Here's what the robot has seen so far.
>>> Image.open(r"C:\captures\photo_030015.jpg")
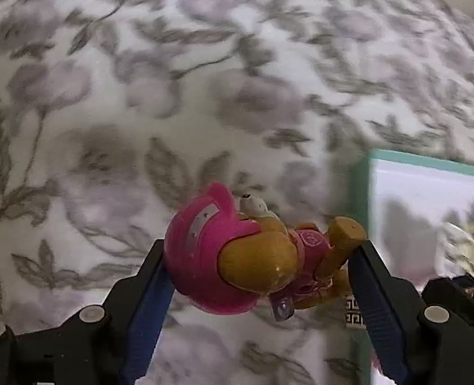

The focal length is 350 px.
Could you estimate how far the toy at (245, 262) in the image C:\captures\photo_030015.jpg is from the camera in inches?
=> 3.6 in
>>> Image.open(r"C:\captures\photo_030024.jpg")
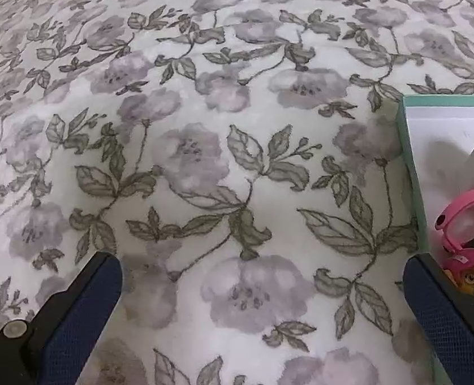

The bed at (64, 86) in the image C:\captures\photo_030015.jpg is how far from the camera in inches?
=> 8.7 in
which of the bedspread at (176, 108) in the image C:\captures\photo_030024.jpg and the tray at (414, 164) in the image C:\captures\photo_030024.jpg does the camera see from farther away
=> The bedspread
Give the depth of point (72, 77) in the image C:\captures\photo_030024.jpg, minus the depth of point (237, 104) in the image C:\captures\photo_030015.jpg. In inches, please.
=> 4.9 in
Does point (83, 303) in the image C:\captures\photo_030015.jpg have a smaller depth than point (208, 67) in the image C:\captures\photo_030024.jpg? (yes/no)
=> Yes
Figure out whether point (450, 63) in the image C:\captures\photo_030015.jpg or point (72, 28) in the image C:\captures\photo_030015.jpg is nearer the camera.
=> Point (72, 28) in the image C:\captures\photo_030015.jpg
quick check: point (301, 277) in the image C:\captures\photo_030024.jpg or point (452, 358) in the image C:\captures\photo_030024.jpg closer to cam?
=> Point (452, 358) in the image C:\captures\photo_030024.jpg
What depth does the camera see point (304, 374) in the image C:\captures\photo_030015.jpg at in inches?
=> 8.1 in
